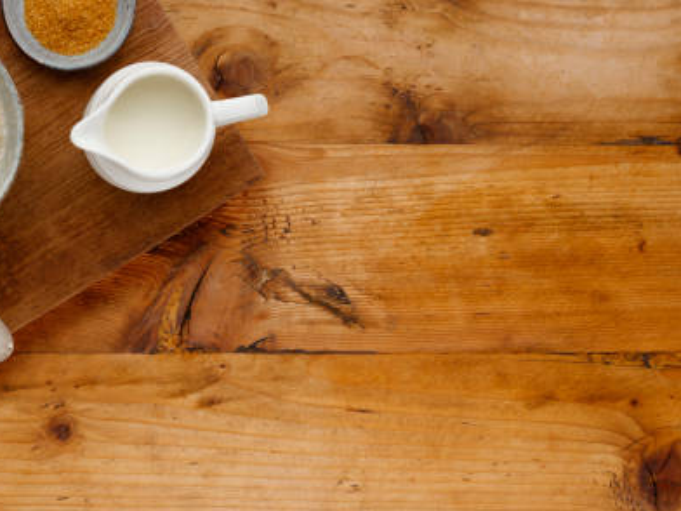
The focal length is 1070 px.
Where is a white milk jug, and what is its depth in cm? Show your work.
Location: (155, 126)
Endpoints: (75, 145), (266, 101)
Span in pixels = √((266 - 75)² + (145 - 101)²) = 196 px
Physical span ≈ 11.9 cm
Distance = focal length × physical span / span in pixels = 1070 × 11.9 / 196 = 65.0 cm
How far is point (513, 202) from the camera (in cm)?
73.6
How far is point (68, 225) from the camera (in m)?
0.686
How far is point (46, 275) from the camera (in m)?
0.688
